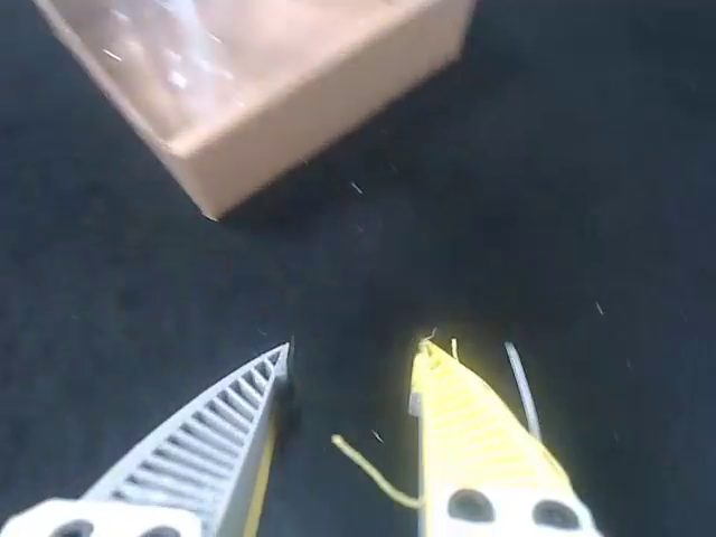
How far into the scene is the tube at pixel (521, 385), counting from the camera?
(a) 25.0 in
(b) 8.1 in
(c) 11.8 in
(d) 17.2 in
b

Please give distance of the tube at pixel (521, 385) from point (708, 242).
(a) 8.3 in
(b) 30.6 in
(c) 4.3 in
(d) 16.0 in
c

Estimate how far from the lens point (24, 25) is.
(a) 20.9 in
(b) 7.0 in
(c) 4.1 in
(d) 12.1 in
d

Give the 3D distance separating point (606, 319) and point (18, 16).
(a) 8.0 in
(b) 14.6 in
b

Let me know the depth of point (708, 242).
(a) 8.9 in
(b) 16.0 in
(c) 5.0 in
a

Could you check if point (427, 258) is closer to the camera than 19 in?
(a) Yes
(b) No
a

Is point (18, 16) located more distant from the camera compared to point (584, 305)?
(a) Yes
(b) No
a

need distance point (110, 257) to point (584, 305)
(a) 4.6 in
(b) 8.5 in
b

